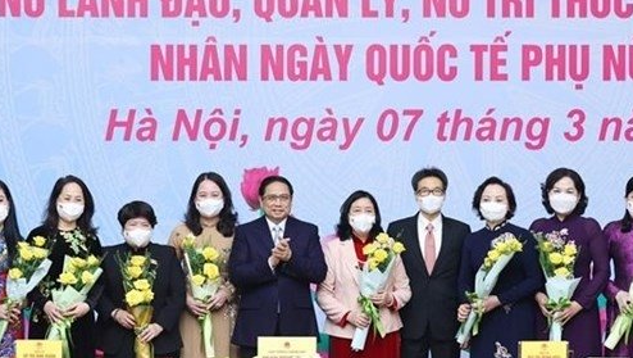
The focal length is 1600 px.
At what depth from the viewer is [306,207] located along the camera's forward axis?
7.84 m

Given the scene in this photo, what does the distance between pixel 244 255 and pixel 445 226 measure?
0.94 m

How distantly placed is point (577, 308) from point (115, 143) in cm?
239

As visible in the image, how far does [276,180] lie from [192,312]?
686 mm

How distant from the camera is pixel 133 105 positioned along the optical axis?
7.82 m

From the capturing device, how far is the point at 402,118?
25.9ft

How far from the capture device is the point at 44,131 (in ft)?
25.6

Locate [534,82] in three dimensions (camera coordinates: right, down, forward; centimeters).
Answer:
(108, -48, 793)

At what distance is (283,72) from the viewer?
7.86 meters

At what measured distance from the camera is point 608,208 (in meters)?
7.88

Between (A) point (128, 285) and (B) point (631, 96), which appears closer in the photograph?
(A) point (128, 285)

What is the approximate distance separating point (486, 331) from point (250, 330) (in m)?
1.04

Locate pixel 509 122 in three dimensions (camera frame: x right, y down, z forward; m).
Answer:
(0.95, -0.28, 7.91)

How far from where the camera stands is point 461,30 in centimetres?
792

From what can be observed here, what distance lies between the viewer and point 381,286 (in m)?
6.91

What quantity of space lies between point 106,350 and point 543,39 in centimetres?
270

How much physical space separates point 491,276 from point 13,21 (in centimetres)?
270

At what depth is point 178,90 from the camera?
783 centimetres

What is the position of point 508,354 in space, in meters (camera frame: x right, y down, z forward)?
(0.84, 0.77, 6.97)
